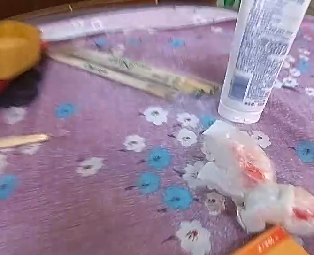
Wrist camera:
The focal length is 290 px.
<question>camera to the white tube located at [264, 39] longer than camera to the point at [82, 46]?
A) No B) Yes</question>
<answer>A</answer>
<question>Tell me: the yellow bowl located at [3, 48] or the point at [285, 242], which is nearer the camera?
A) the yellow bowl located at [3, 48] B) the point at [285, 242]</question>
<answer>B</answer>
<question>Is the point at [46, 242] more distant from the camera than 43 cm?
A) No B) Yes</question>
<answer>A</answer>
